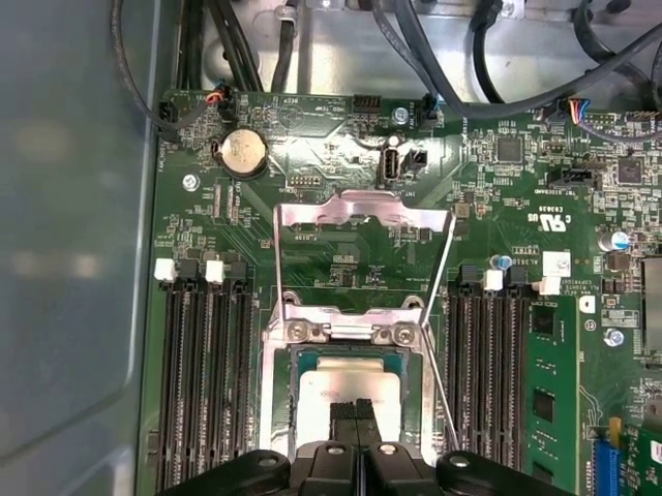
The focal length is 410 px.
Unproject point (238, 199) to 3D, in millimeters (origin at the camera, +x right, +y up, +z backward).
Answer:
(-41, 24, -186)

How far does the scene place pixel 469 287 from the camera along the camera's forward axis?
0.17 meters

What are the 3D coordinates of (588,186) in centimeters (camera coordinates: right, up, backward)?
(12.1, 3.1, -19.1)

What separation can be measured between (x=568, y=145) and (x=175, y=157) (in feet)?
0.60

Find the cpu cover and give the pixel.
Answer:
(362, 212)

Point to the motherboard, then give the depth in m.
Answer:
(340,144), 0.189 m

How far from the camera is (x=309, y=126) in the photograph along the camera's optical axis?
7.45 inches

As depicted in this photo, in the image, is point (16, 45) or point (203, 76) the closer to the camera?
point (16, 45)

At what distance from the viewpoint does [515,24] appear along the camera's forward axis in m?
0.21

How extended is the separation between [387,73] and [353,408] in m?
0.16

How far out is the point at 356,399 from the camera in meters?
0.17

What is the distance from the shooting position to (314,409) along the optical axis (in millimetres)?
172

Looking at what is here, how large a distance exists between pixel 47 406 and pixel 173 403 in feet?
0.20

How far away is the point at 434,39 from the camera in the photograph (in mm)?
209

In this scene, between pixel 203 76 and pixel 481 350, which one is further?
pixel 203 76

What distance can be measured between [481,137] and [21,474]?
0.684 feet

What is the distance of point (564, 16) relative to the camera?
0.21 meters

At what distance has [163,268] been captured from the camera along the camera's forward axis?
16.5cm

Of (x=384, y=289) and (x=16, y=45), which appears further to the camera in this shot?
(x=384, y=289)
